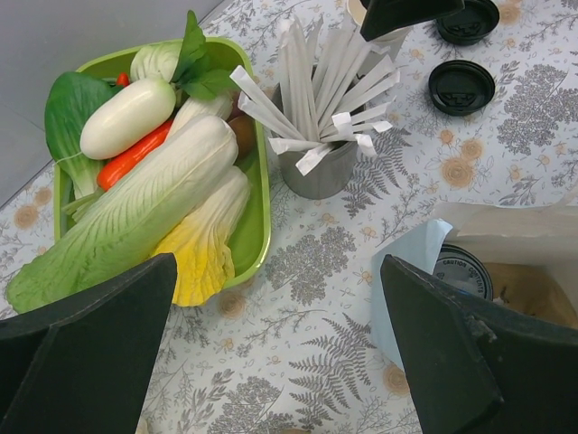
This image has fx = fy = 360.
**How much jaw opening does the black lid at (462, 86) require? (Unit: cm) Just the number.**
9.2

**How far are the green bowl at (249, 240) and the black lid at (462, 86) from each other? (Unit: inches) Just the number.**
15.2

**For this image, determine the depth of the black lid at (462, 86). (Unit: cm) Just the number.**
52.0

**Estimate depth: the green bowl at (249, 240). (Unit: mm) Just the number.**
500

